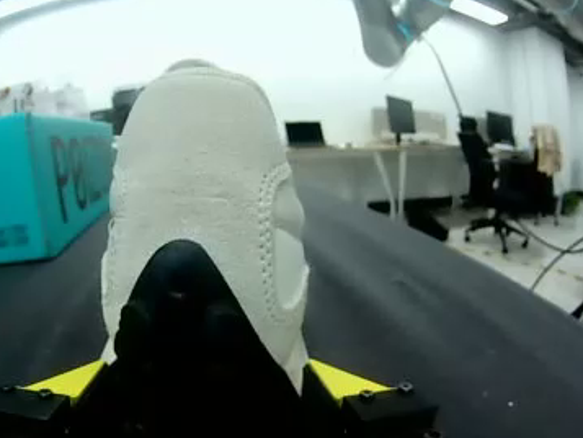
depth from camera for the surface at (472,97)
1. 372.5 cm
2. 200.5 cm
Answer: 1
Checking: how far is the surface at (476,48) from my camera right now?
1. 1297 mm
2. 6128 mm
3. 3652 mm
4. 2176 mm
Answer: 3
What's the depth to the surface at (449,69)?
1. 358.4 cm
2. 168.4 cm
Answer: 1
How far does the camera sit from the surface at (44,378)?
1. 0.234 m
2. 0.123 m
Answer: 2
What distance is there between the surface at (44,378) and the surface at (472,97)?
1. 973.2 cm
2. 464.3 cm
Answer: 2
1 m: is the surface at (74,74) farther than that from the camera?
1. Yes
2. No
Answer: 1
